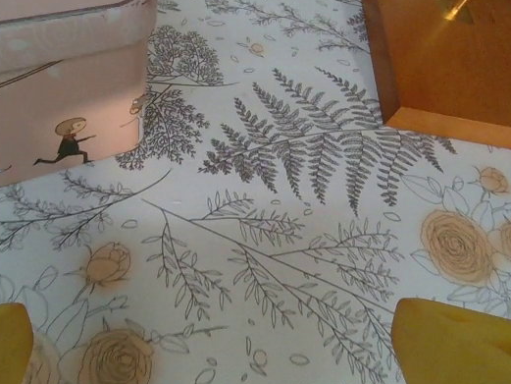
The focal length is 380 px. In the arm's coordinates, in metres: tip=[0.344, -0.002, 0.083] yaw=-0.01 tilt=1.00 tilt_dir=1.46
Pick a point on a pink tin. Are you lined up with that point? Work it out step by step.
Pink tin: pixel (19, 37)
Where the gripper would land if lowered straight down: (184, 357)
Gap right in the picture ≈ -0.059 m
Gap up in the picture ≈ 0.073 m
Picture right, in the arm's axes = (cos(yaw), sin(yaw)) = (cos(-0.01), sin(-0.01)) = (1.000, -0.010)
Picture up, in the arm's axes = (-sin(yaw), cos(yaw)) = (0.010, 1.000)
Move = gap right * picture right + gap up * picture up = -0.059 * (1.000, -0.010) + 0.073 * (0.010, 1.000) = (-0.058, 0.074) m
Target = tip + move = (0.344, -0.002) + (-0.058, 0.074) = (0.286, 0.072) m
Distance to move = sqrt((-0.058)^2 + 0.074^2) = 0.094 m
Lined up (within 0.02 m)? 0.094 >= 0.02, so no
